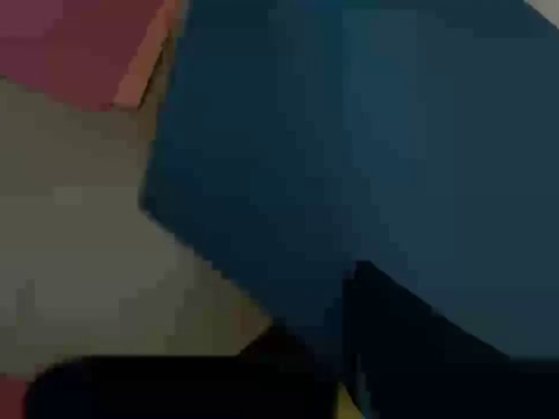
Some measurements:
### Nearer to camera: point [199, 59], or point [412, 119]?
point [199, 59]

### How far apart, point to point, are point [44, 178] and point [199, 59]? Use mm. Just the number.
65

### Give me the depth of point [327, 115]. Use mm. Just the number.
149

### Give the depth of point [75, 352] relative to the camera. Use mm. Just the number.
110

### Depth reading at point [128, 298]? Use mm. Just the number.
116

